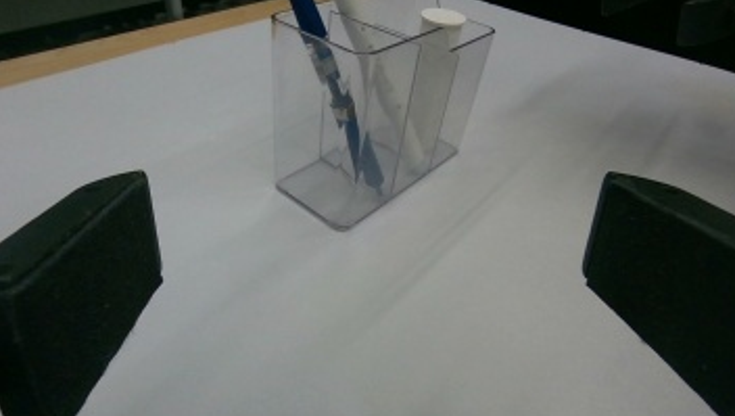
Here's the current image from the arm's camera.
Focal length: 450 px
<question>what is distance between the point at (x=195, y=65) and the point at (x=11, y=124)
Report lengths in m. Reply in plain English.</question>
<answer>Around 0.148 m, point to point.</answer>
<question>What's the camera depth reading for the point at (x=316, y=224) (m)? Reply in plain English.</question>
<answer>Approximately 0.255 m.</answer>
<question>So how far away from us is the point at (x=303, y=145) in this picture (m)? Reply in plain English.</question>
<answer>About 0.238 m from the camera.</answer>
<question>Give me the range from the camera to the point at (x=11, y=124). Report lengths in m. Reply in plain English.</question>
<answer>Approximately 0.294 m.</answer>
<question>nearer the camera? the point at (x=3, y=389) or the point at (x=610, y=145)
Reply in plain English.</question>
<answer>That's the point at (x=3, y=389).</answer>
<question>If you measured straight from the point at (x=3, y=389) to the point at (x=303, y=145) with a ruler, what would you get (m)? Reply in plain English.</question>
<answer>It's about 0.192 m.</answer>
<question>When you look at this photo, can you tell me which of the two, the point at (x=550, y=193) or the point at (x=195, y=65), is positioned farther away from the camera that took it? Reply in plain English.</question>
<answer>the point at (x=195, y=65)</answer>
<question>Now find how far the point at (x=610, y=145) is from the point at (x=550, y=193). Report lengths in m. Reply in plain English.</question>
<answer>approx 0.096 m</answer>
